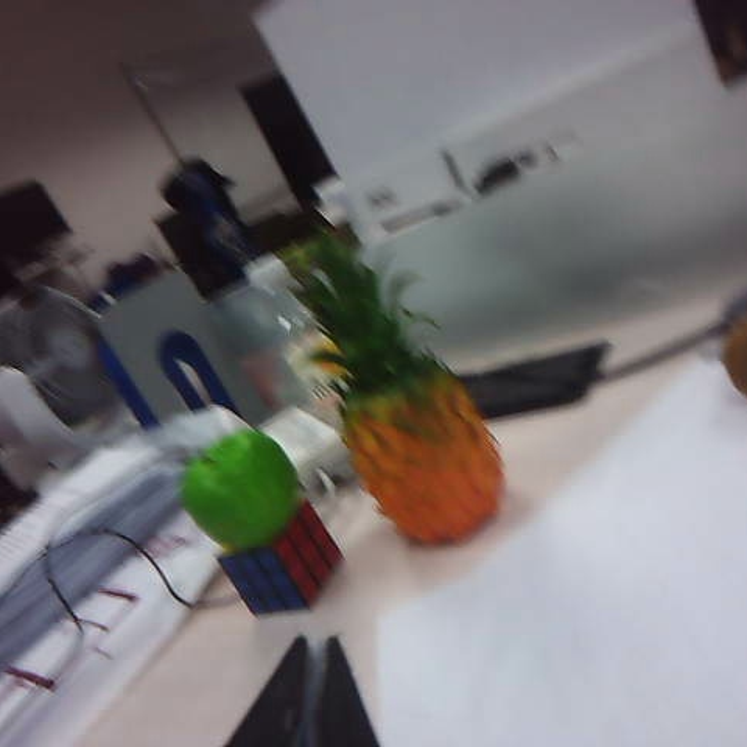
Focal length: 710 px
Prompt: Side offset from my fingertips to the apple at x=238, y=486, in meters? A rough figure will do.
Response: left: 0.09m

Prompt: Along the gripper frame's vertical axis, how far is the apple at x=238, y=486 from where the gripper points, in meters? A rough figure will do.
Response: down: 0.24m

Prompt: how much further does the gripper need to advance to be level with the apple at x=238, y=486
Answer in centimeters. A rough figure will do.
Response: 30cm

